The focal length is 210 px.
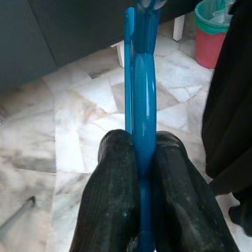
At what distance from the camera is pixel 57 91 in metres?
1.095

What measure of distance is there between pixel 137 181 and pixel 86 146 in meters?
0.844

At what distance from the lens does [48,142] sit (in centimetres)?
91.8

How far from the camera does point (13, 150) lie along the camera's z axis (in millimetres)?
918

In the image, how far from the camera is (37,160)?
87.6 centimetres

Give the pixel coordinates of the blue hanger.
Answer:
[141,94]

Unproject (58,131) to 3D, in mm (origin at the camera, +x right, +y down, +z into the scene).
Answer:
(-303, 22, 948)

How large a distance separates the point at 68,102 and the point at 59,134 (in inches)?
7.27

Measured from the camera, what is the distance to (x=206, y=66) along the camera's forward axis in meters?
1.077

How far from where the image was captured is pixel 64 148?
894mm

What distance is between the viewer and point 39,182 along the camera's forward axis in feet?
2.698

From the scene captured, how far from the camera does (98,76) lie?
3.679 ft

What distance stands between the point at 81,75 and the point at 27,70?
347 millimetres

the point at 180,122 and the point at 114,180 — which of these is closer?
the point at 114,180

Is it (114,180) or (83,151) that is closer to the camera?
(114,180)

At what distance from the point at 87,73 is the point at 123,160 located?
1.136 m

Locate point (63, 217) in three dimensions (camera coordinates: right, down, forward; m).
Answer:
(-0.219, 0.321, 0.739)

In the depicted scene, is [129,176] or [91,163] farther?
[91,163]
